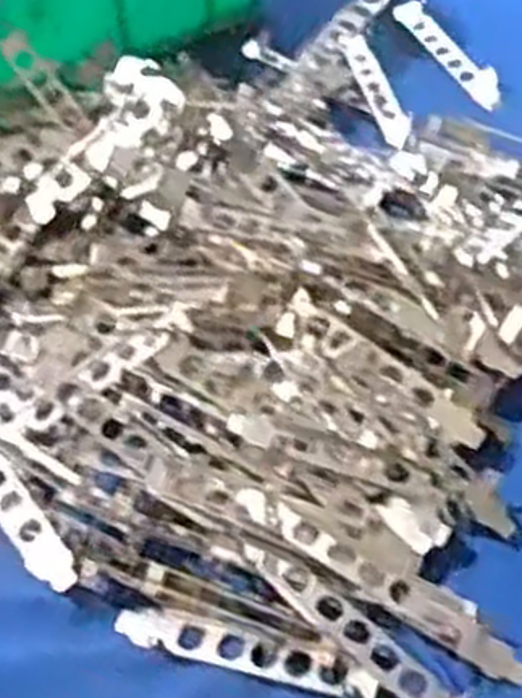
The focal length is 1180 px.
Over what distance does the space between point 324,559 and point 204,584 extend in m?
0.056

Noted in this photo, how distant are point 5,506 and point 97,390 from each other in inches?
2.91

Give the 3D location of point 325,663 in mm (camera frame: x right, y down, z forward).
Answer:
(27, 134, 516)

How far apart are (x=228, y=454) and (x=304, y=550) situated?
7.7cm

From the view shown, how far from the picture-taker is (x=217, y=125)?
0.702m

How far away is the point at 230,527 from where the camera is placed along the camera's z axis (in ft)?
1.804

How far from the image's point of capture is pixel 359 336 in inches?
24.22

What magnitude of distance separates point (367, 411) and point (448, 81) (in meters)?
0.309

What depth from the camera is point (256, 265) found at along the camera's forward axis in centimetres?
64.0

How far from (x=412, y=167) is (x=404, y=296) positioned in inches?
5.33

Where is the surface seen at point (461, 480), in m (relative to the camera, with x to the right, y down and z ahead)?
(0.095, 0.062, 0.570)

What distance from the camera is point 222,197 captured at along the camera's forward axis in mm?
659

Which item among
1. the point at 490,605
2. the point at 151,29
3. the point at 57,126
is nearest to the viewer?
the point at 490,605

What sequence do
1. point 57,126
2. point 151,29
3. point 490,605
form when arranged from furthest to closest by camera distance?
point 151,29 > point 57,126 > point 490,605

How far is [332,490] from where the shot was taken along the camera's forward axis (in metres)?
0.565

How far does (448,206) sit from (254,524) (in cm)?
23.2

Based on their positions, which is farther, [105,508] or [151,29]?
[151,29]

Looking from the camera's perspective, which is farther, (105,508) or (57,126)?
(57,126)

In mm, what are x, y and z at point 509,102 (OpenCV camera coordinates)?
(166, -165, 787)

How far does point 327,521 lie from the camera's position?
551mm

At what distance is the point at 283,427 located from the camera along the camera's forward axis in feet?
1.897

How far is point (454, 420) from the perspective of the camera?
594 mm
